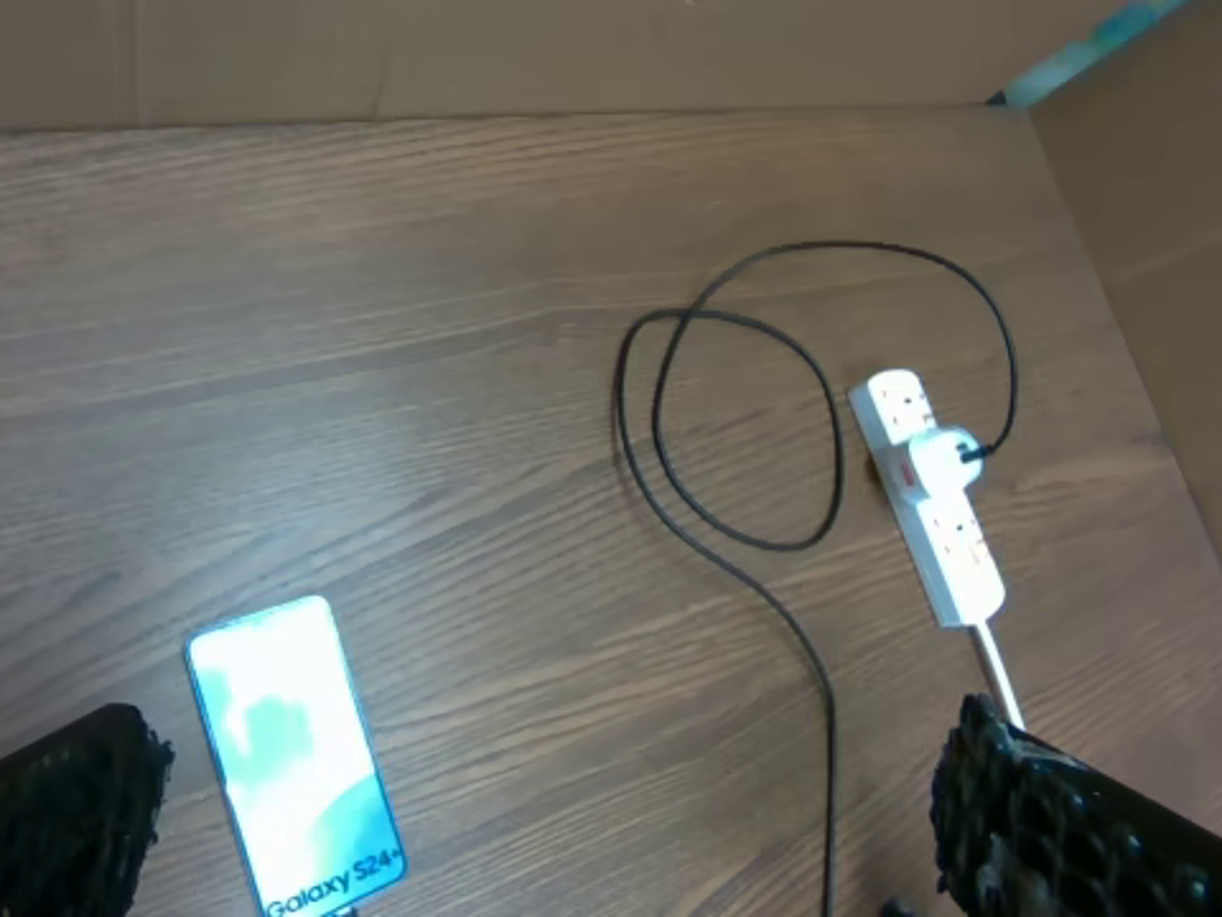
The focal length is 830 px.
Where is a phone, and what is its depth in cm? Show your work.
Pixel: (288, 737)
Edges: (223, 785), (367, 741)
Size in the image = √((367 - 223)² + (785 - 741)²) = 151 px
Physical size ≈ 7.4 cm
Depth = focal length × physical size / size in the image = 830 × 7.4 / 151 = 40.7 cm
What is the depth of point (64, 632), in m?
0.413
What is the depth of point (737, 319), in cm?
65.4
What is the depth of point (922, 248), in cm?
77.7
